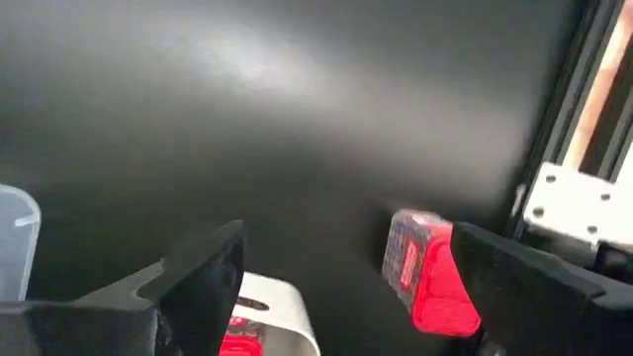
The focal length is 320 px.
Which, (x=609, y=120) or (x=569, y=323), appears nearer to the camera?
(x=569, y=323)

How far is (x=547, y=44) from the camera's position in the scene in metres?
0.281

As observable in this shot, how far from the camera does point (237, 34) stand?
255mm

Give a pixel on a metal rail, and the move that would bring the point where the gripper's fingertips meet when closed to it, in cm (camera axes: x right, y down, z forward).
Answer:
[559, 208], offset (19.5, 0.6, 17.0)

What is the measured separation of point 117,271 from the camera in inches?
10.60

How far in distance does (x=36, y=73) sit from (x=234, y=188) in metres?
0.173

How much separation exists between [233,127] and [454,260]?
0.209 m

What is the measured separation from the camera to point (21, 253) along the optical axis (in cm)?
24.7

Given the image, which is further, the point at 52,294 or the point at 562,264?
the point at 52,294

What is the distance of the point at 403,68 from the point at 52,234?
0.321 metres

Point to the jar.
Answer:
(423, 282)

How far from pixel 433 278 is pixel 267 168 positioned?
15.3 cm

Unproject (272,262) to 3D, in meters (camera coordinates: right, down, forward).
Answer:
(-0.046, 0.073, 0.281)

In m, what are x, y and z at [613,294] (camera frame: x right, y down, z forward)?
(0.055, 0.022, 0.060)

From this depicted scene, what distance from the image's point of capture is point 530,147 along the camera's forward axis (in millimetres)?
292

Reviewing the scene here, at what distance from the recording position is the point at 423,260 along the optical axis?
0.213 m

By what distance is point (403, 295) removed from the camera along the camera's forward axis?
238 millimetres

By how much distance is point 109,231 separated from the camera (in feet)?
0.868

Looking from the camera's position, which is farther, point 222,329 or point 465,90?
point 465,90
